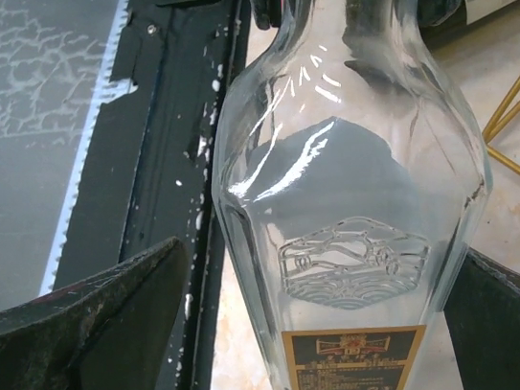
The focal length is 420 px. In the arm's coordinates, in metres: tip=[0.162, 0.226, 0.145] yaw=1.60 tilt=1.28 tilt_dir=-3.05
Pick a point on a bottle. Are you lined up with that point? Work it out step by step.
Bottle: at (350, 182)
Going straight down, the gripper lands at: (310, 247)
Offset right in the picture ≈ 0.021 m
Offset up in the picture ≈ -0.006 m (as if seen from straight overhead; perspective puts the point's pixel above the landing spot)
Picture right, in the arm's axes = (cos(yaw), sin(yaw)) = (cos(1.60), sin(1.60)) = (-0.029, 1.000)
Picture up, in the arm's axes = (-sin(yaw), cos(yaw)) = (-1.000, -0.029)
Move = offset right × picture right + offset up × picture up = 0.021 × (-0.029, 1.000) + (-0.006) × (-1.000, -0.029) = (0.005, 0.021) m
Target = tip + move = (0.162, 0.226) + (0.005, 0.021) = (0.167, 0.247) m
Distance to move = √(0.005² + 0.021²) = 0.022 m
Lined up (within 0.02 m)? 0.022 ≥ 0.02, so no
